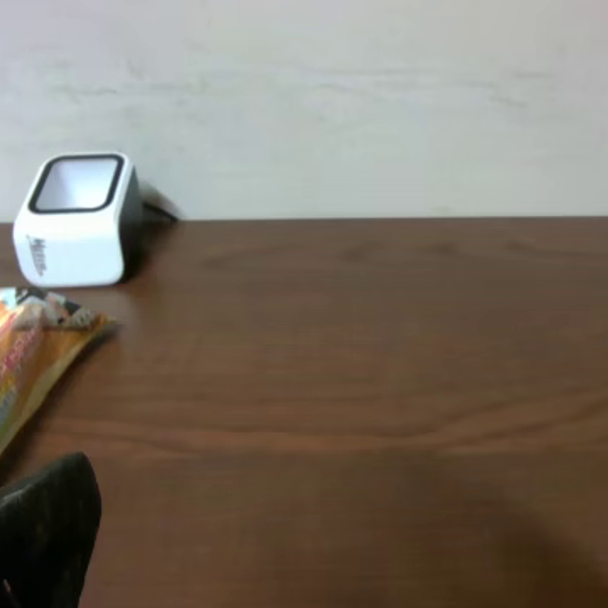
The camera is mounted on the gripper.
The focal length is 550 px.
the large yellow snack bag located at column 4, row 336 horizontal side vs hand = left
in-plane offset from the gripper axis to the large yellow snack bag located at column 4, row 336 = left by 22.1 cm; down by 8.4 cm
